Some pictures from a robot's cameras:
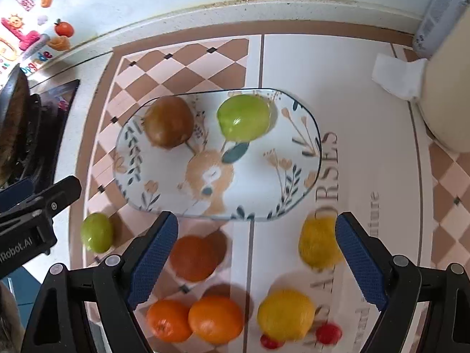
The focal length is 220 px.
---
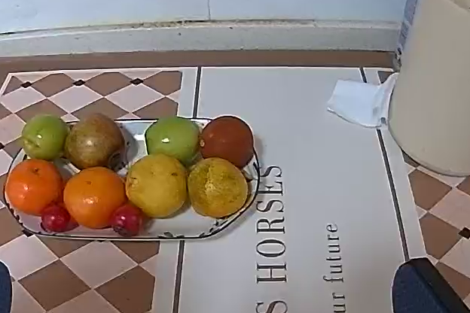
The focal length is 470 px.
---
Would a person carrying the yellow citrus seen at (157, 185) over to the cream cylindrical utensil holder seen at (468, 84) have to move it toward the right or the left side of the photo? Right.
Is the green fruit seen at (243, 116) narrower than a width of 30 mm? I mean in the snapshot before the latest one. No.
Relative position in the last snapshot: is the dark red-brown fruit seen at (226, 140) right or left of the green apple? Right.
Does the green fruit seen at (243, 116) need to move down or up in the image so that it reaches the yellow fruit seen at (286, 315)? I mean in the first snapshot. Down.
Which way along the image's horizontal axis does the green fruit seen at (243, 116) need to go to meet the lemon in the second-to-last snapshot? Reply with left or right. Right.
